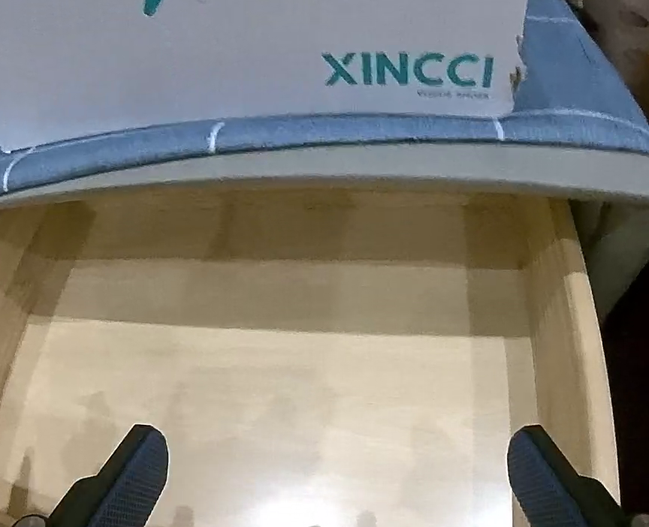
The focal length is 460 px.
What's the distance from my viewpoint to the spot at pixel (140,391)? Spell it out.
two hundred eighty-three millimetres
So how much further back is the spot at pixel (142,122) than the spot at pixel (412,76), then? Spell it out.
thirty-two millimetres
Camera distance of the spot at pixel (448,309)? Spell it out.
two hundred ninety-six millimetres
